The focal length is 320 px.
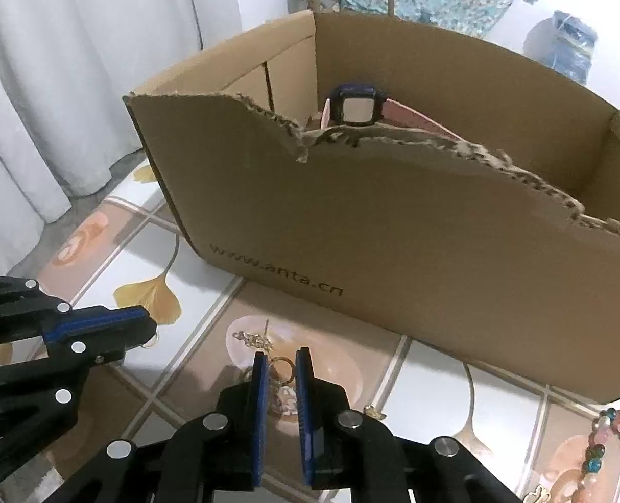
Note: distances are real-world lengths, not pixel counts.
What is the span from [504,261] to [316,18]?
0.865 ft

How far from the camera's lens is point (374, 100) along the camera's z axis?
0.847 feet

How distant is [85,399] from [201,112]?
0.16m

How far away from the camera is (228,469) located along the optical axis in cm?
6.2

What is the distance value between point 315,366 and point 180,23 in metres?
1.63

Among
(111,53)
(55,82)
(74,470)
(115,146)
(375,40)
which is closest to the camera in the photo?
(74,470)

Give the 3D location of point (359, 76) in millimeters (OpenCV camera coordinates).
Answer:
(50, -166, 262)

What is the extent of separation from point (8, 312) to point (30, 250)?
1154 millimetres

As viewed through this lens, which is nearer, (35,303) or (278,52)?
(35,303)

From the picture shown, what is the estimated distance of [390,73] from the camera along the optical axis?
9.78 inches

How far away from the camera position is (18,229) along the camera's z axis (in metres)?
0.76

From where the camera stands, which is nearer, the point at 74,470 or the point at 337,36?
the point at 74,470

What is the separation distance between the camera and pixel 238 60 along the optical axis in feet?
0.52

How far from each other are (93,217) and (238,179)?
0.621 feet

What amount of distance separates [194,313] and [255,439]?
108 millimetres

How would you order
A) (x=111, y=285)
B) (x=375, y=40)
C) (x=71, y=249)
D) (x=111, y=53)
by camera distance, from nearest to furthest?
(x=111, y=285) → (x=71, y=249) → (x=375, y=40) → (x=111, y=53)

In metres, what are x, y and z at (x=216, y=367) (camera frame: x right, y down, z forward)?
(-0.047, 0.059, 0.147)

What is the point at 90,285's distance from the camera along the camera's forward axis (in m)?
0.18

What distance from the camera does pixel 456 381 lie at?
0.458 feet

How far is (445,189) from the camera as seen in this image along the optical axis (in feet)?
0.26

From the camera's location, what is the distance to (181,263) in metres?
0.19

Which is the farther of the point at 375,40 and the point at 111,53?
the point at 111,53

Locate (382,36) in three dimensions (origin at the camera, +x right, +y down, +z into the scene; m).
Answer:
(0.068, -0.191, 0.225)
